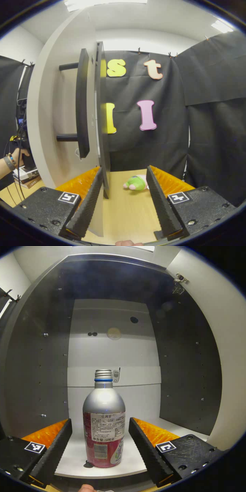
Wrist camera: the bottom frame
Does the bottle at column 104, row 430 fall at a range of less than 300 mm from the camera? yes
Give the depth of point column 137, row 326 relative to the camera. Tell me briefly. Looking through the camera, point column 137, row 326 is about 17.3 in away.
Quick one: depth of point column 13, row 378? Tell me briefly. The camera is separated from point column 13, row 378 by 3.2 in.
